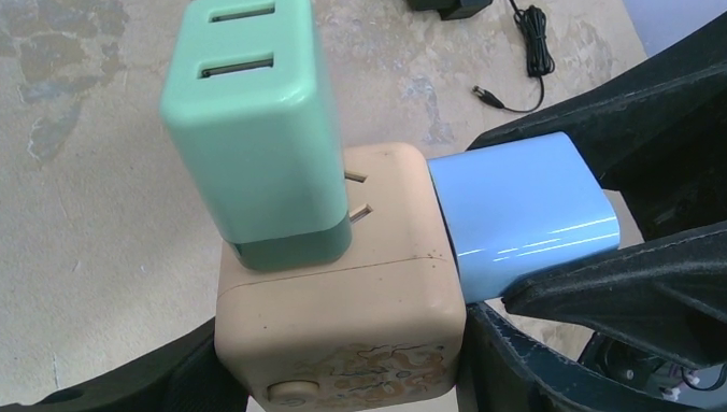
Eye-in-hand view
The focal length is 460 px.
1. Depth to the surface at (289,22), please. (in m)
about 0.077 metres
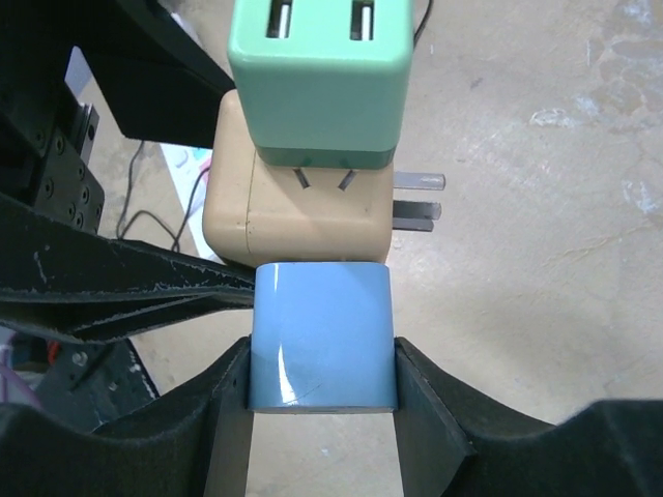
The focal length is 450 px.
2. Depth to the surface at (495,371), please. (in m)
about 0.278 metres
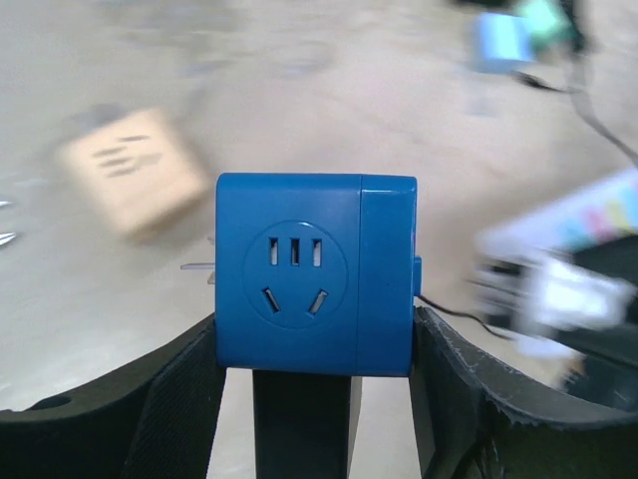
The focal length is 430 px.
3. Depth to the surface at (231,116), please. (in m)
about 0.315 metres
